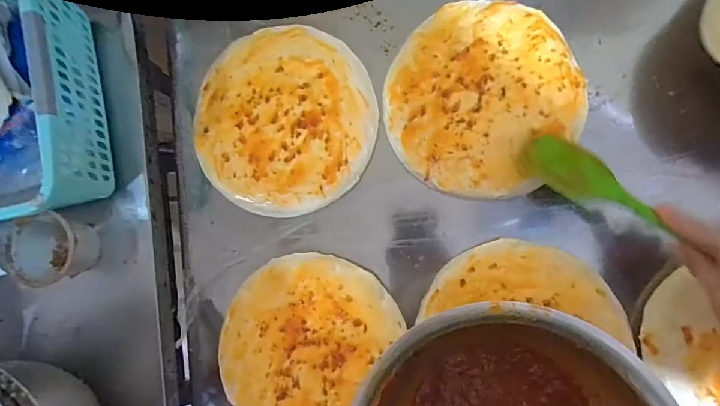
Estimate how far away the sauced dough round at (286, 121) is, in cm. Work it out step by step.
Endpoints: (287, 24), (286, 218)
True size ≈ 21.0 cm
Size in the image = √((287 - 286)² + (218 - 24)²) = 194 px
Focal length ≈ 400 px
Distance from the camera = focal length × true size / size in the image = 400 × 21.0 / 194 = 43.3 cm
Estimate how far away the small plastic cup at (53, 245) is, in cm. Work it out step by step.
Endpoints: (3, 249), (101, 249)
True size ≈ 10.1 cm
Size in the image = 101 - 3 = 98 px
Distance from the camera = focal length × true size / size in the image = 400 × 10.1 / 98 = 41.2 cm
